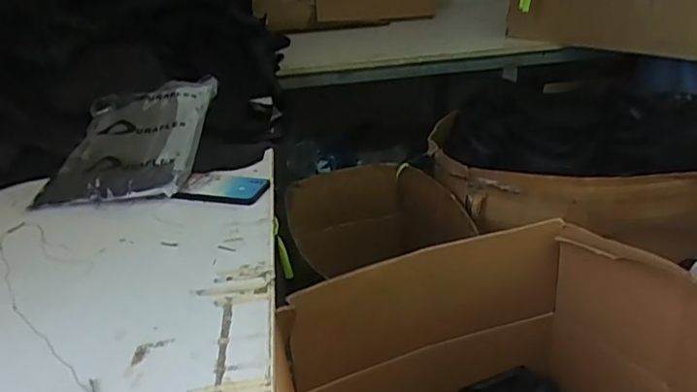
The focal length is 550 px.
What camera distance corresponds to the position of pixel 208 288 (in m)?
0.70

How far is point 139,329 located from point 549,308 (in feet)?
2.88

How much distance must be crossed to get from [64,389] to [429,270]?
2.150 ft

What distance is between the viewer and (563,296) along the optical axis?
1179mm

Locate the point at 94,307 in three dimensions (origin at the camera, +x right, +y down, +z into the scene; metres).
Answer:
(-0.313, 0.137, 0.683)

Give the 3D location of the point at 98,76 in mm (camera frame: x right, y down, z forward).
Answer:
(-527, -253, 1167)

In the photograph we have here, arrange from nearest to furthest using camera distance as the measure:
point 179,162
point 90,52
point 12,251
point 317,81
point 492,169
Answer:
point 12,251 < point 179,162 < point 90,52 < point 492,169 < point 317,81

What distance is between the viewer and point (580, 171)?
1305 millimetres

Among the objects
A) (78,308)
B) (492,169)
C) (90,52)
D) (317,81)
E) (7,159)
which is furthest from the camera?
(317,81)

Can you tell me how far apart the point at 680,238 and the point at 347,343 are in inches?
34.90

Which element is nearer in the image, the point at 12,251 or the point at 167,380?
the point at 167,380

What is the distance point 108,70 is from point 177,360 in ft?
2.67

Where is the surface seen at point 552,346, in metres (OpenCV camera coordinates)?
(0.449, 0.332, 1.218)

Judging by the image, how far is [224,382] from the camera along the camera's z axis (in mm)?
565

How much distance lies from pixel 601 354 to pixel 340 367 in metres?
0.57

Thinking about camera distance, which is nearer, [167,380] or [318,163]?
[167,380]

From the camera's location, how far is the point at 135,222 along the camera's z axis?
85.6 centimetres

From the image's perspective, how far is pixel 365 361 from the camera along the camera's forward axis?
107.7 cm

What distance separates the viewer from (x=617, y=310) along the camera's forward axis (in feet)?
3.77

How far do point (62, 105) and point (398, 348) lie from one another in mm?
834

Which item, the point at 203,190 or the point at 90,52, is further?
the point at 90,52

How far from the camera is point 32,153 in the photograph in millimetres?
1049

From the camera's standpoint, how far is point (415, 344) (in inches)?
43.98
